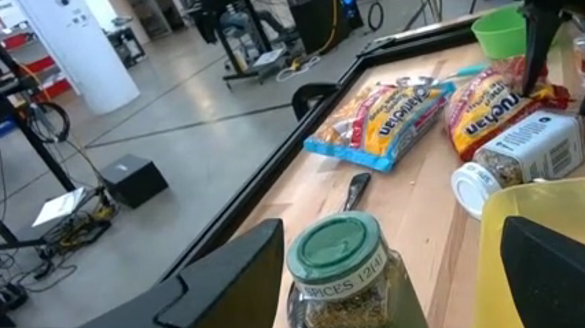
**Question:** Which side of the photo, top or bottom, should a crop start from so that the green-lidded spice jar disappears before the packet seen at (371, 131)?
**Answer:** bottom

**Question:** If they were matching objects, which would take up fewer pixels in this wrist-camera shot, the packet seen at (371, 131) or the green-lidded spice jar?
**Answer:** the packet

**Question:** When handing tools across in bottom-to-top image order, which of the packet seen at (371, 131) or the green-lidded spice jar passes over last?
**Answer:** the packet

